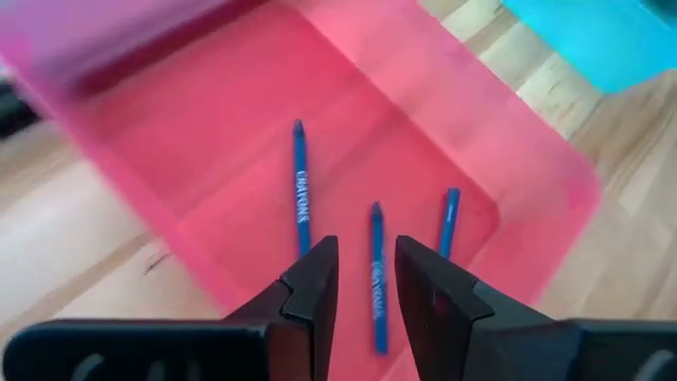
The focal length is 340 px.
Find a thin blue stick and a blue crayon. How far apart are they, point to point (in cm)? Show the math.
Thin blue stick: at (452, 194), depth ≈ 23.4 cm
Blue crayon: at (379, 286), depth ≈ 20.6 cm
Difference in the image plane ≈ 7.7 cm
Depth difference = 23.4 - 20.6 = 2.8 cm
Straight-line distance = √(difference in the image plane² + depth difference²) = √(7.7² + 2.8²) = 8.2 cm
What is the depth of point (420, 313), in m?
0.084
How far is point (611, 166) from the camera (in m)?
0.280
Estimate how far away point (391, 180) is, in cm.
23.3
